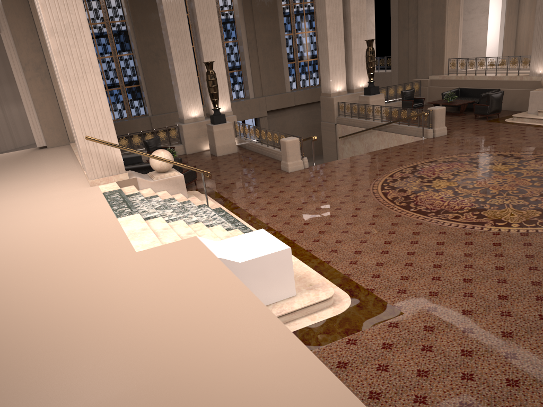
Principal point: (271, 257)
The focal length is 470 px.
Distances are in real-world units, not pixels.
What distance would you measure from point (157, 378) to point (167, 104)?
20401 millimetres

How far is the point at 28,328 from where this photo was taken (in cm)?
427

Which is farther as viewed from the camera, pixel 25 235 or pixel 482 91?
pixel 482 91

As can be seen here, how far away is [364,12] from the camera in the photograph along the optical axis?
17.2m

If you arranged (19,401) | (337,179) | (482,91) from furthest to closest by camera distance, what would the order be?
1. (482,91)
2. (337,179)
3. (19,401)

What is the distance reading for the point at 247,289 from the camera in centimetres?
447

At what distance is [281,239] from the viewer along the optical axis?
8.04 meters

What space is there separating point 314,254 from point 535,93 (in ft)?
36.7

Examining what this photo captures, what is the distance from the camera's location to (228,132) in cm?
1484

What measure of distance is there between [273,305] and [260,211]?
13.3 feet

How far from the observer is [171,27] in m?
14.6

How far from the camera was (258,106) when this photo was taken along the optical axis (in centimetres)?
2328

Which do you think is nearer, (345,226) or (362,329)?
(362,329)

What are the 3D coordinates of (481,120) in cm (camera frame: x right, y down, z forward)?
(687, -448, 1526)

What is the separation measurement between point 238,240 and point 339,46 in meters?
13.8

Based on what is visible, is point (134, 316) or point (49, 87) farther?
point (49, 87)

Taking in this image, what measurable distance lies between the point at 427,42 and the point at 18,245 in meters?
18.1

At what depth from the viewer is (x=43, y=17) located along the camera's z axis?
25.7ft

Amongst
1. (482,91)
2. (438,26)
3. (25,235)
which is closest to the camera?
(25,235)

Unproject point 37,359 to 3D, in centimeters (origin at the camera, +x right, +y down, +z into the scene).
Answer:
(-189, 83, 379)

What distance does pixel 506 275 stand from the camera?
6.04 meters

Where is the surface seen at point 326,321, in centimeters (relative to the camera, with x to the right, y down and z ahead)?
(65, 77, 555)

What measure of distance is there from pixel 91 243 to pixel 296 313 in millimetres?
2843
